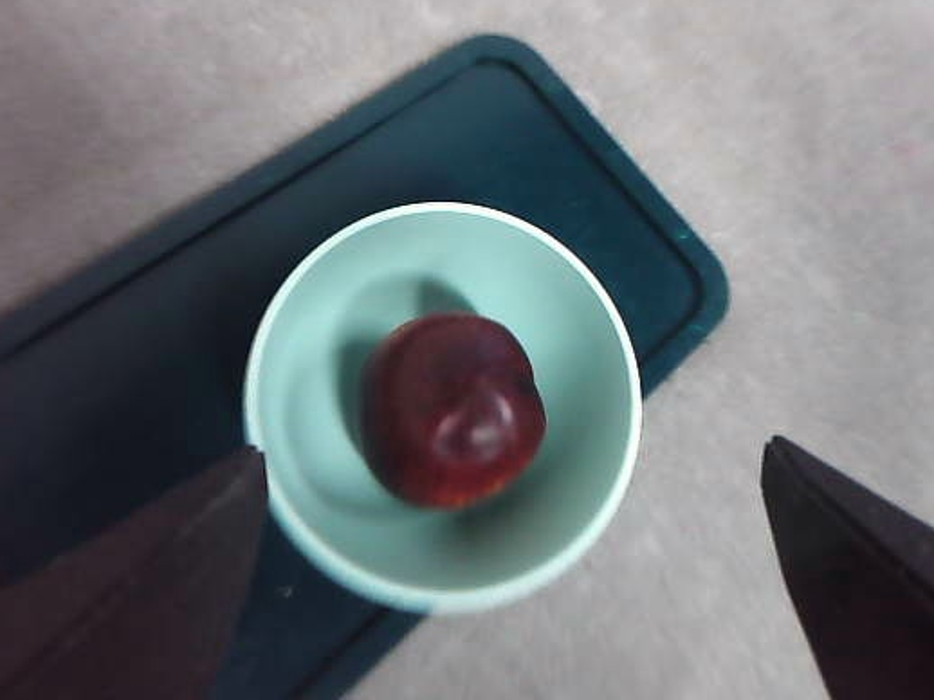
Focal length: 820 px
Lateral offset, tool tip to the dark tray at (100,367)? It comes to 14.2 centimetres left.
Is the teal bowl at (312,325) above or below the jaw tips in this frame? In the frame, the teal bowl at (312,325) is above the jaw tips.
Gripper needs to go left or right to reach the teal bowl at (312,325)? Pretty sure it's left.
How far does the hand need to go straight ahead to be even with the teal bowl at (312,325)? Close to 14.4 centimetres.
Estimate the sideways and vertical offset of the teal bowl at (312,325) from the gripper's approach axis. It's 7.0 centimetres left and 4.3 centimetres down in the gripper's frame.
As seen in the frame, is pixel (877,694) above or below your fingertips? Pixel (877,694) appears below the fingertips in the frame.
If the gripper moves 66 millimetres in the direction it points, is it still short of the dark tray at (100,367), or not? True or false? true
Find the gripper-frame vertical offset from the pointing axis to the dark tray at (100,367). The up/down offset of the dark tray at (100,367) from the tool axis, in gripper coordinates, is 5.7 centimetres down.
